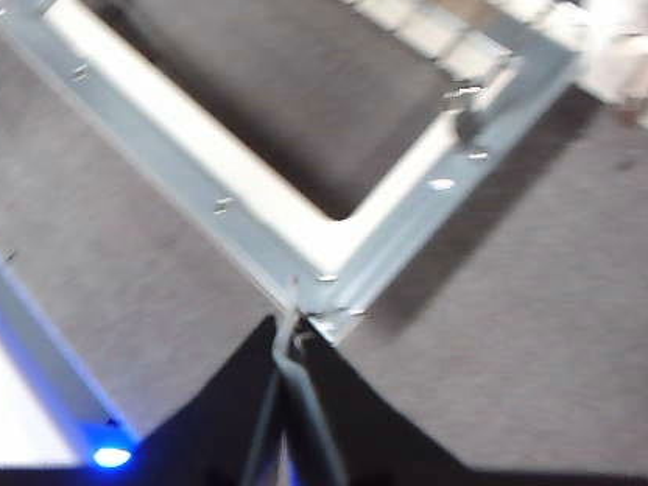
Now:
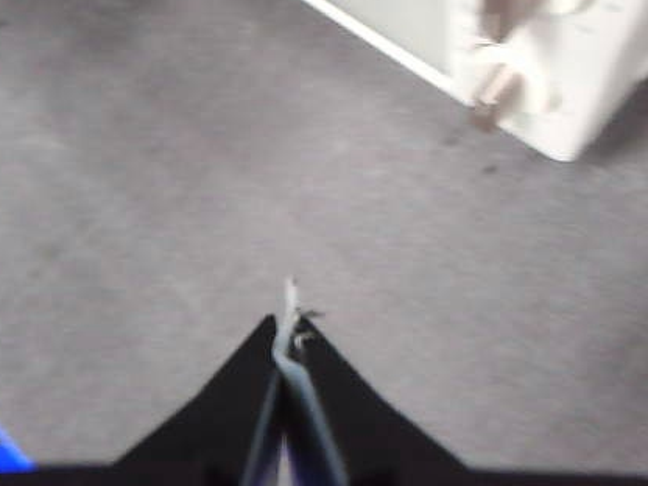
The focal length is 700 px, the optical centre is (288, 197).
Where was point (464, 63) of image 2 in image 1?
[609, 55]
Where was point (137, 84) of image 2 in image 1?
[250, 77]
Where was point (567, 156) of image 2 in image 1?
out of view
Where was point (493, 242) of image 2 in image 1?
[626, 243]
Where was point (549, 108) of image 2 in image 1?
out of view
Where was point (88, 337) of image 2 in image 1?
[202, 327]
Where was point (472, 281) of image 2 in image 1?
[603, 284]
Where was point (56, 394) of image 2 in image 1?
[172, 382]
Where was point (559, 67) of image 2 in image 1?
out of view
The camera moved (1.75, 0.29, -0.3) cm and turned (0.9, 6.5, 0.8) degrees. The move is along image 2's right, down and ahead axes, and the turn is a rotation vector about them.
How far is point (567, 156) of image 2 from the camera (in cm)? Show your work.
In image 1: out of view, so can't triangulate
Estimated depth ~ 29.9 cm
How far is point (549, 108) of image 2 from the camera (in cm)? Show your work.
In image 1: out of view, so can't triangulate
Estimated depth ~ 26.5 cm
